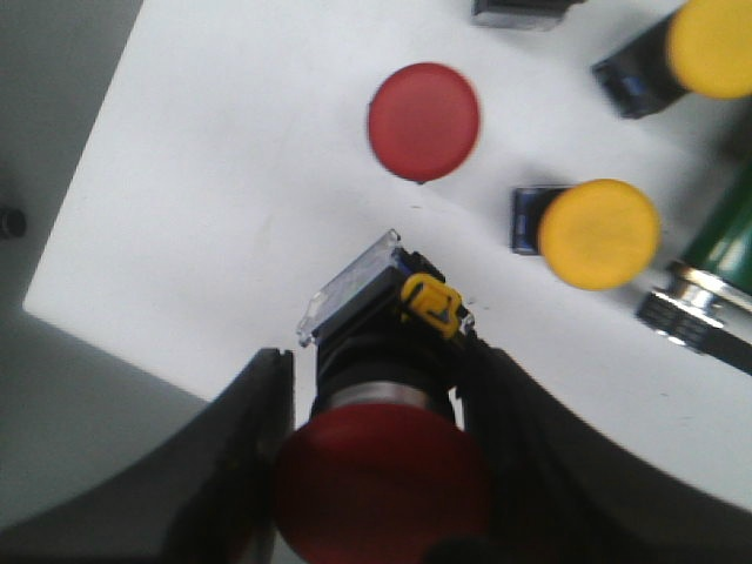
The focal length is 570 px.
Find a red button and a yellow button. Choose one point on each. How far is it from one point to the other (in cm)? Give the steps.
Red button: pixel (424, 116), depth: about 19.2 cm
Yellow button: pixel (599, 232), depth: about 19.6 cm
Difference in the image plane: about 7.1 cm
Depth difference = 19.6 - 19.2 = 0.4 cm
Total distance = sqrt(difference in the image plane^2 + depth difference^2) = sqrt(7.1^2 + 0.4^2) = 7.1 cm
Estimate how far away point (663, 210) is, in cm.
26.4
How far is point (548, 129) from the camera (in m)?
0.262
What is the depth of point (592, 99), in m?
0.259
